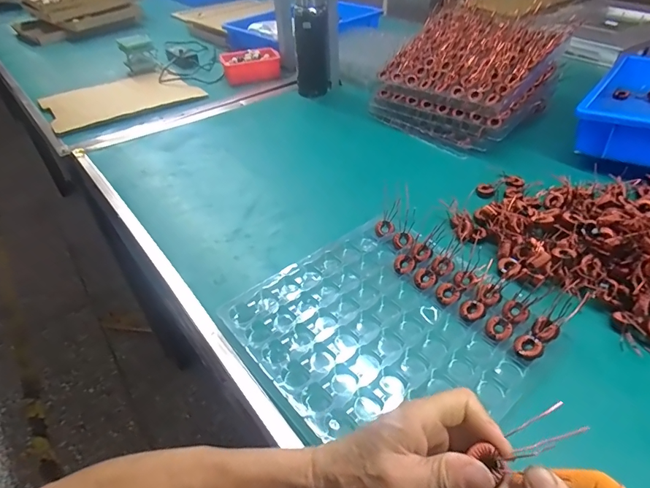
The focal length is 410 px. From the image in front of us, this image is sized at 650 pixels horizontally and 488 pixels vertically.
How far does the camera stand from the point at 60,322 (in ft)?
4.68

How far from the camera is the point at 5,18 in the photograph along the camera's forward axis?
154.6 centimetres

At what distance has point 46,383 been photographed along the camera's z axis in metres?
1.19

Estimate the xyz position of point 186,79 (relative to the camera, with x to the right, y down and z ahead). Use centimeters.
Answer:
(-37.5, -44.4, 110.2)

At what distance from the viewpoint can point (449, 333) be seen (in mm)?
449

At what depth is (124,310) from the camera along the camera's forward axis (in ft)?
4.83

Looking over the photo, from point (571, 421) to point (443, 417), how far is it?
200 mm

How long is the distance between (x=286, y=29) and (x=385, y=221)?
74.3cm

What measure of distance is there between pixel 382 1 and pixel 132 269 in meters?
1.87

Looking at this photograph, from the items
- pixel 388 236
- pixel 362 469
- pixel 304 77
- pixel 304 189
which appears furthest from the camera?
pixel 304 77

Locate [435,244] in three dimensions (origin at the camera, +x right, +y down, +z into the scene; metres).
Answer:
(0.145, 0.000, 0.533)

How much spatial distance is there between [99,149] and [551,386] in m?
0.84

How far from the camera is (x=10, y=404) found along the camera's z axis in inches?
44.65

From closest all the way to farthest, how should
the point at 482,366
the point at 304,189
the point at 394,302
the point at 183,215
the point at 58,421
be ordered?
1. the point at 482,366
2. the point at 394,302
3. the point at 183,215
4. the point at 304,189
5. the point at 58,421

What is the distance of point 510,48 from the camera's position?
781 millimetres

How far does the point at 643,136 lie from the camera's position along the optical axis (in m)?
0.61

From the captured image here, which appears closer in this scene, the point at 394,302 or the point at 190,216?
the point at 394,302

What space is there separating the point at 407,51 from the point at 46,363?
4.299 feet

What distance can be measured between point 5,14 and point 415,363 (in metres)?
1.99

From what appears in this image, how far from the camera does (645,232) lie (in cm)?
47.3

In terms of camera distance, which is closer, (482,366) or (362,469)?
(362,469)

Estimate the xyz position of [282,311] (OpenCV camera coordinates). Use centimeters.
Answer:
(-5.0, 8.0, 48.0)

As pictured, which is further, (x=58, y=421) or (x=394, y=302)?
(x=58, y=421)
